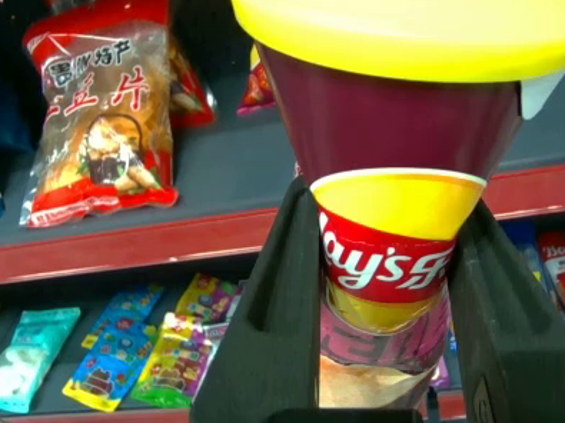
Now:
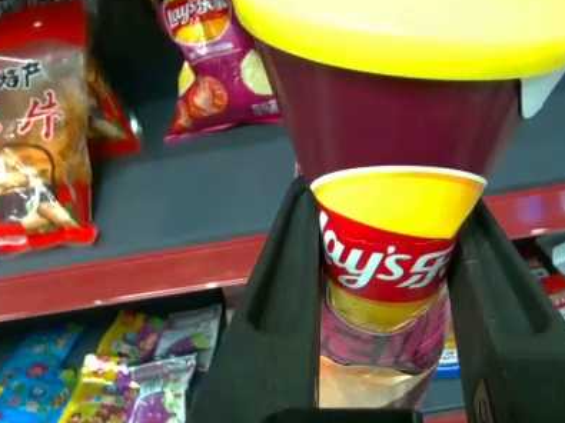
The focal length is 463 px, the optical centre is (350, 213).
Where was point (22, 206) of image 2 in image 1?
[115, 170]
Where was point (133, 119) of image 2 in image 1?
[209, 93]
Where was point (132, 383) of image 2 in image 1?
[205, 341]
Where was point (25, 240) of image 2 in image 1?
[117, 201]
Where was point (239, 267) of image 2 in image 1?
hidden
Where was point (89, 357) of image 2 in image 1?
[168, 316]
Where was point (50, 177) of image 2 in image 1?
[138, 145]
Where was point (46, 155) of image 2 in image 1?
[135, 124]
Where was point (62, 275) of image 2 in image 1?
[148, 232]
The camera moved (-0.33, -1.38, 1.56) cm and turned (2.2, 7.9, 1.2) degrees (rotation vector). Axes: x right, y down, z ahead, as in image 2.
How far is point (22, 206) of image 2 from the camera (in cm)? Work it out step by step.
Match in image 1: (115, 170)
Lens distortion: small
Corrected for the turn = (115, 170) rotated by (-2.2, -7.9, -1.2) degrees = (28, 191)
Parallax in y = 191 - 206 = -15 px
Pixels from centre = 191 - 213 = -22 px
Depth = (focal length * move down - pixels from centre * move ahead) / parallax = (463 * (-1.38) - (-22) * 1.56) / (-15) = (-638.94 - (-34.32)) / (-15) = -604.62 / (-15) = 40.3 cm
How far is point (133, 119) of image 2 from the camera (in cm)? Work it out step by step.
Match in image 1: (209, 93)
Lens distortion: small
Corrected for the turn = (209, 93) rotated by (-2.2, -7.9, -1.2) degrees = (135, 110)
Parallax in y = 110 - 119 = -9 px, too small to triangulate
Depth by eye: about 54.6 cm
